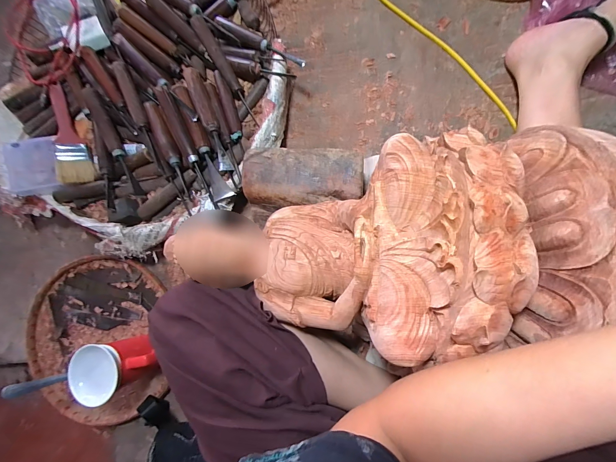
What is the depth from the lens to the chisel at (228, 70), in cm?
44.6
